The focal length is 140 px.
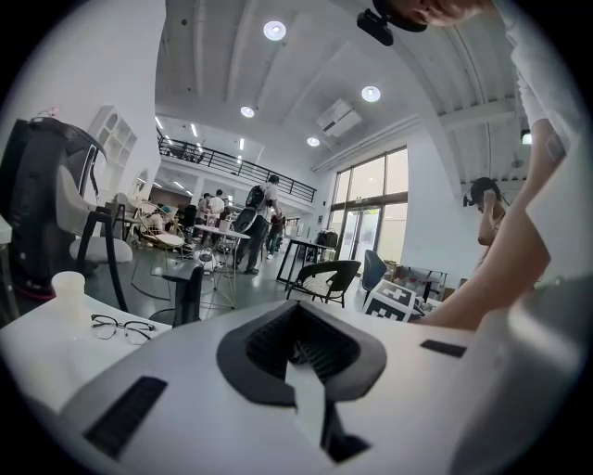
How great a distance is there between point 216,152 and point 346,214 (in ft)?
17.918

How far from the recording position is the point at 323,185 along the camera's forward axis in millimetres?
5990

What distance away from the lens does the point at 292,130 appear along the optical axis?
15.411ft

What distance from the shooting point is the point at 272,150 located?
5271mm

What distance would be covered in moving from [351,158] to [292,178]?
2593mm

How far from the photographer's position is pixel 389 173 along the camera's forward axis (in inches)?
141.03

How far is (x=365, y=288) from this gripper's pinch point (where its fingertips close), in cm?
137.3

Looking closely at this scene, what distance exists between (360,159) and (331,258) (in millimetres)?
3918

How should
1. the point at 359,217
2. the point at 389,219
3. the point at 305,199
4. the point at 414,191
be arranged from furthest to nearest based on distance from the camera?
1. the point at 305,199
2. the point at 359,217
3. the point at 389,219
4. the point at 414,191

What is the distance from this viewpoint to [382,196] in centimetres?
371.1

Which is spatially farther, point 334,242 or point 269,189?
point 334,242

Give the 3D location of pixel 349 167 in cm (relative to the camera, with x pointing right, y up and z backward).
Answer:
(220.8, 275.8, -517.7)

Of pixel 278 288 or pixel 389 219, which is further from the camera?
pixel 389 219

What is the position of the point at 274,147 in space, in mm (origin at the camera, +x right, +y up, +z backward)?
(-868, 3629, -5179)

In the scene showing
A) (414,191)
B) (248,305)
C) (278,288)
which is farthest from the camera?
(414,191)

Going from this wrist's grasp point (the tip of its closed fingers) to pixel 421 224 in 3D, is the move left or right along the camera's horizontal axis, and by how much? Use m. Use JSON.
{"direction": "right", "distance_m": 2.740}

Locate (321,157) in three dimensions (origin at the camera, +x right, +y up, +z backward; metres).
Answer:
(1.178, 3.492, -5.750)

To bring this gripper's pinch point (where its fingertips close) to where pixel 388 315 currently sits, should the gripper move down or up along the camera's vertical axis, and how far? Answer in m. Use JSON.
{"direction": "down", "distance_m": 0.058}

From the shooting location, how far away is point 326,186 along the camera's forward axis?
581.7 centimetres

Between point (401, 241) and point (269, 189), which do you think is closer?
point (269, 189)

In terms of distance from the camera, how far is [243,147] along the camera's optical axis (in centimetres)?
511.3

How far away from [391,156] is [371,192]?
4.477 ft

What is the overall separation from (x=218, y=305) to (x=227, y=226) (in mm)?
697

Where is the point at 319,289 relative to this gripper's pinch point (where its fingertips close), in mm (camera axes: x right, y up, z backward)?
(193, -420, -1031)

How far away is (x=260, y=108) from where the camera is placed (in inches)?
152.72

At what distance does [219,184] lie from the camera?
4586 millimetres

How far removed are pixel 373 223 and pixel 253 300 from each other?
3.974 metres
